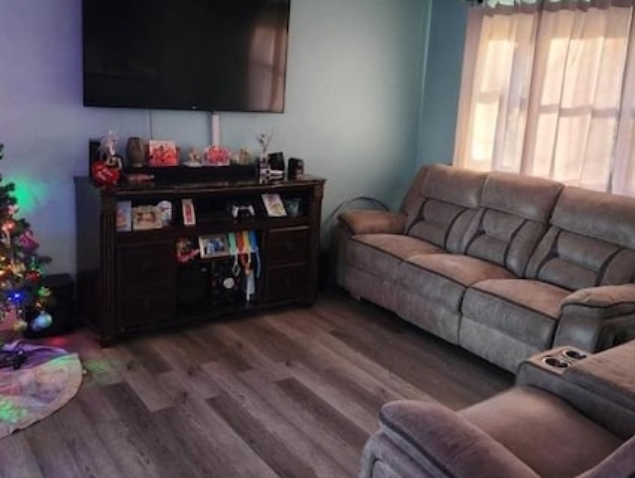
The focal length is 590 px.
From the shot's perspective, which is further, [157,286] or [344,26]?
[344,26]

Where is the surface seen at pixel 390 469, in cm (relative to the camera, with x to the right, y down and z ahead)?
(21, 64, 169)

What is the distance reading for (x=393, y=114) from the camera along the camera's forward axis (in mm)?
4969

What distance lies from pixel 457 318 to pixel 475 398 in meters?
0.53

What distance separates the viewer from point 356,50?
460cm

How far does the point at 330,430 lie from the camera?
8.91 feet

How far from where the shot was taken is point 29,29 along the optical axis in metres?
3.33

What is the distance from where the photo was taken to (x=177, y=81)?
3.72 metres

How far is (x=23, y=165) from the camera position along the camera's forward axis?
3463mm

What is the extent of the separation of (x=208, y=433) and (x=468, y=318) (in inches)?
62.9

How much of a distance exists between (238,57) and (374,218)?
152cm

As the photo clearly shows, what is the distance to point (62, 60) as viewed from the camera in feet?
11.4

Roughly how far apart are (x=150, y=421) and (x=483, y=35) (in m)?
3.50

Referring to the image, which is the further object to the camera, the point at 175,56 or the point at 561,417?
the point at 175,56

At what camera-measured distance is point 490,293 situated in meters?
3.31

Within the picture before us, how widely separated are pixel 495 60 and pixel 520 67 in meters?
0.25

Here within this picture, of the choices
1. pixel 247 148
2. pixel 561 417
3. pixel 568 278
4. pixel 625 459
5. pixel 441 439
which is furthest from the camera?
pixel 247 148

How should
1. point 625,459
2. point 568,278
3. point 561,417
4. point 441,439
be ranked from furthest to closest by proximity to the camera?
1. point 568,278
2. point 561,417
3. point 441,439
4. point 625,459

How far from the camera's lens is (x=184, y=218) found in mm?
3619

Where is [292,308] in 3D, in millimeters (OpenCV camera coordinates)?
(-175, 481, 4181)

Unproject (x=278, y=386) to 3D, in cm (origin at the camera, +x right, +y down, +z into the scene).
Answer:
(-20, 75, 309)

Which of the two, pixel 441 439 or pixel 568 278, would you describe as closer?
pixel 441 439

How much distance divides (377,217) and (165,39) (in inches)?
76.5
